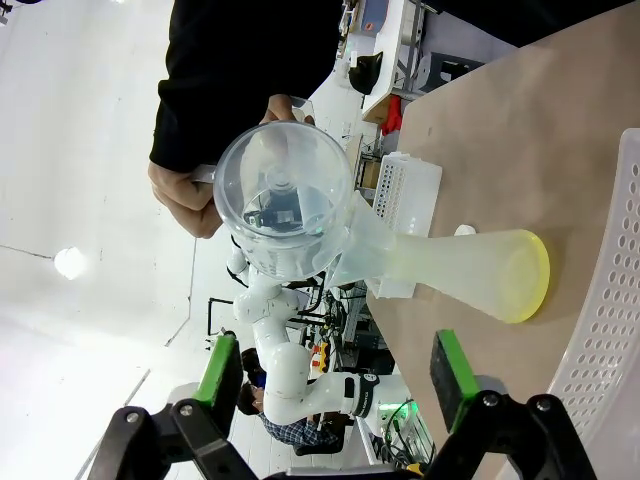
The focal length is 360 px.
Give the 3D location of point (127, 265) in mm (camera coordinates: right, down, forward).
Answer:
(-2721, 270, 4596)

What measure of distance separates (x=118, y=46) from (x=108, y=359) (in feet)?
12.792

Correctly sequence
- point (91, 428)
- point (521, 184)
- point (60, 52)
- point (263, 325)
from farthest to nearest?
1. point (60, 52)
2. point (91, 428)
3. point (263, 325)
4. point (521, 184)

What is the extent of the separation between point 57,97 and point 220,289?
3612 mm

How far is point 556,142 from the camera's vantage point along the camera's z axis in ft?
1.100

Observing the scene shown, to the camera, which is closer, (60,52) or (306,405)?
(306,405)

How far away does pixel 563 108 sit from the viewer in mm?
323

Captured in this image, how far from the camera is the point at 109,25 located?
3521 mm

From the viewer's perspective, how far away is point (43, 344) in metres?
3.385

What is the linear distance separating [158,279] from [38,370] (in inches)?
84.38

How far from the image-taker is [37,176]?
13.041ft

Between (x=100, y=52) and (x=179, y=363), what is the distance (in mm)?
4124

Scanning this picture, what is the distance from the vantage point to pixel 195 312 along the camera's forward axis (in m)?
4.961

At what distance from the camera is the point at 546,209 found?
0.347 metres

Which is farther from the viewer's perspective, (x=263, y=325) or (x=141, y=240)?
(x=141, y=240)

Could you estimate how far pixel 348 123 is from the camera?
4429mm

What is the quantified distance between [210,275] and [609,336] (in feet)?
16.269

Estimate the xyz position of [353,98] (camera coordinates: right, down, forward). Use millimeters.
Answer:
(403, -1855, 4295)

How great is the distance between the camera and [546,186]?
351mm

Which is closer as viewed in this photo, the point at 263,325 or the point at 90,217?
the point at 263,325

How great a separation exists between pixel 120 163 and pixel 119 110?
2.280ft

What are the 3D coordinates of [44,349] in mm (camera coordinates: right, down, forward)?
(-3324, 1239, 3328)

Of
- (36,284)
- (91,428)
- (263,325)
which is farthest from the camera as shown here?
(36,284)
